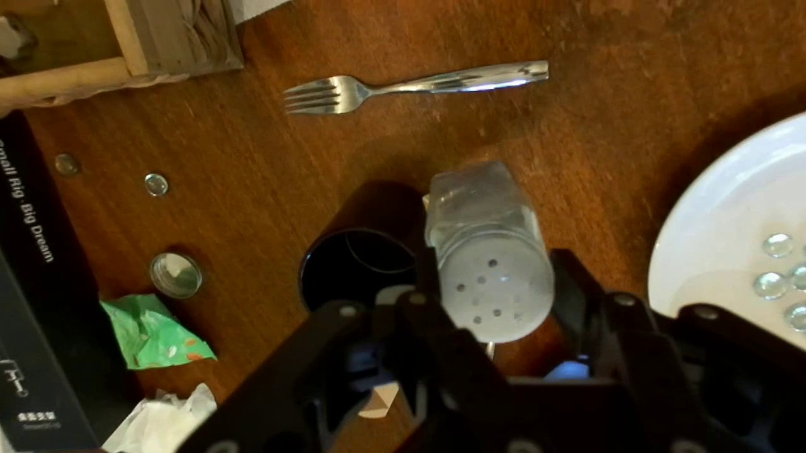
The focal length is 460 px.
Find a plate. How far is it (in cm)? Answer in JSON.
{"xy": [743, 203], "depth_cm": 31.5}
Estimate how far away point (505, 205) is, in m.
0.18
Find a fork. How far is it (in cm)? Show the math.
Location: (334, 95)
Opposite edges: (285, 98), (547, 79)
Span in the image = sqrt((547 - 285)**2 + (98 - 79)**2) = 263 px
Physical span ~ 17.9 cm
Distance from the camera = focal length * physical span / span in the image = 460 * 17.9 / 263 = 31.3 cm
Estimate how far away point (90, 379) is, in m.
0.40
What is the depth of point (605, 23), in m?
0.29
